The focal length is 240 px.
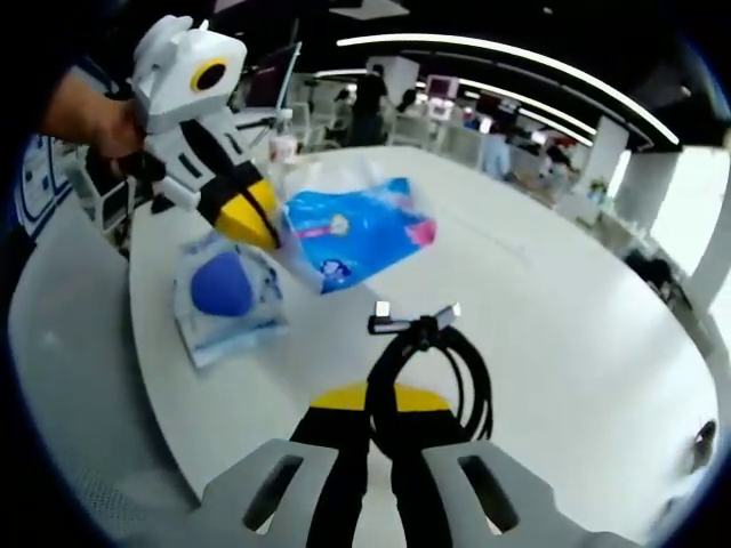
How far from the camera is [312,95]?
13.176 ft

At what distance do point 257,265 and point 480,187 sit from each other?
72.1 cm

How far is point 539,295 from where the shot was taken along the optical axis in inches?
13.05

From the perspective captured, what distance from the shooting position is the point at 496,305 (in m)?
0.297

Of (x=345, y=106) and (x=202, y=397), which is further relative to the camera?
(x=345, y=106)

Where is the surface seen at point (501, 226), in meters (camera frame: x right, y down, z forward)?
(0.292, -0.120, 0.504)

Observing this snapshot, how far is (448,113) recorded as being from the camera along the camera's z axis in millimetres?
2759

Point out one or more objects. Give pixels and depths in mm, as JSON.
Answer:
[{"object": "desk", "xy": [571, 343], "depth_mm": 260}]

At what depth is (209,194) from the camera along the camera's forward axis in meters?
0.122

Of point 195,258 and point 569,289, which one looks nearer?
point 195,258

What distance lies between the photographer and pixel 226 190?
0.434 feet

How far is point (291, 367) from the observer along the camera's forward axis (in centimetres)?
19.6

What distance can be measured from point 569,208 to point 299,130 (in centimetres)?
325.0

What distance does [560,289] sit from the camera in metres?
0.356

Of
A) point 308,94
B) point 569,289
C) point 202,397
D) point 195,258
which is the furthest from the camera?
point 308,94

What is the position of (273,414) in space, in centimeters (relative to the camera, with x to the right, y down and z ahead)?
(-8.3, 11.0, 15.9)

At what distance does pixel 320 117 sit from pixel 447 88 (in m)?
2.015

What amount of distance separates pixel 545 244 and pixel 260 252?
1.974 ft
